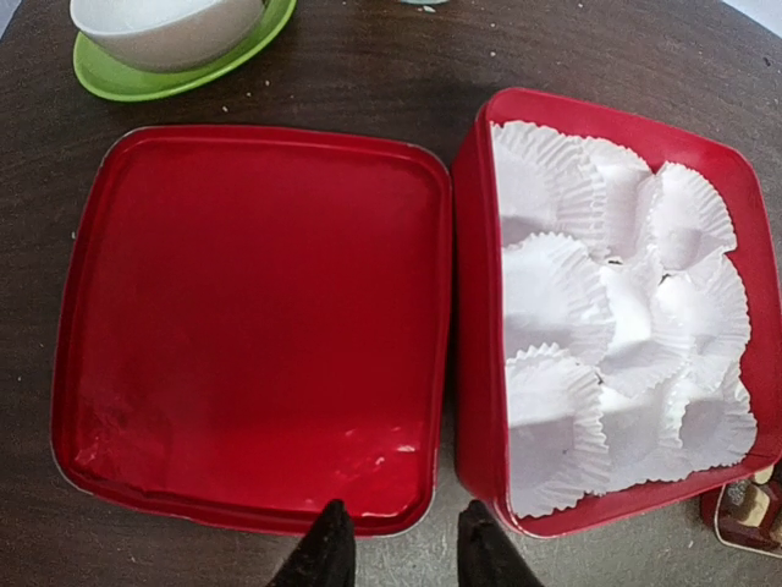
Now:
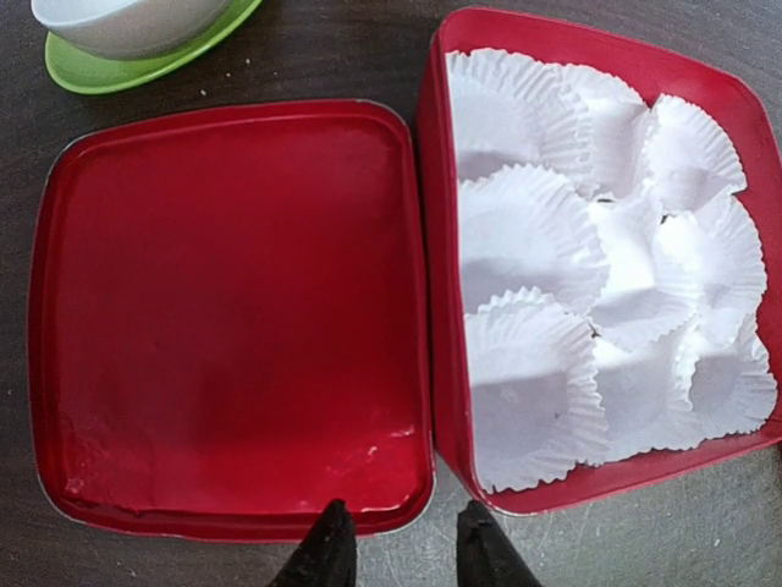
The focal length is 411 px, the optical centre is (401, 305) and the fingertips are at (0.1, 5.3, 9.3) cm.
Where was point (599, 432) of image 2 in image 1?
[602, 466]
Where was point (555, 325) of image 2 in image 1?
[566, 374]
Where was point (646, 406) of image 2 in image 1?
[642, 443]
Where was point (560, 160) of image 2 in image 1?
[575, 225]
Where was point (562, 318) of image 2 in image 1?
[574, 368]
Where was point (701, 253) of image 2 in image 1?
[694, 307]
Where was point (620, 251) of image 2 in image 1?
[622, 306]
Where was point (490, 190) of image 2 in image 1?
[517, 253]
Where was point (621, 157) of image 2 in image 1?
[627, 219]
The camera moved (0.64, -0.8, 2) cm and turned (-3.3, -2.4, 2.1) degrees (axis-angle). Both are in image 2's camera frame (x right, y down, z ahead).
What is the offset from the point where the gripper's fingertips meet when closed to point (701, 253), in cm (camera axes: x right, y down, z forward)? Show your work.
In image 1: (694, 307)
Lens distortion: too large to triangulate
Depth: about 16.9 cm
Right of the camera: about 15.2 cm
Down from the camera: about -2.6 cm
Offset = (right, down, depth) - fingertips = (15.2, -2.6, 16.9) - (0.1, 5.3, 9.3) = (15.1, -7.9, 7.6) cm
If I closed now, would that point be between the fingertips? no
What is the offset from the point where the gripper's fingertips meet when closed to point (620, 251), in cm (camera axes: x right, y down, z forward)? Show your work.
In image 1: (622, 306)
Lens distortion: too large to triangulate
Depth: about 17.3 cm
Right of the camera: about 10.2 cm
Down from the camera: about -2.5 cm
Offset = (right, down, depth) - fingertips = (10.2, -2.5, 17.3) - (0.1, 5.3, 9.3) = (10.1, -7.8, 8.0) cm
If I closed now, would that point be between the fingertips? no
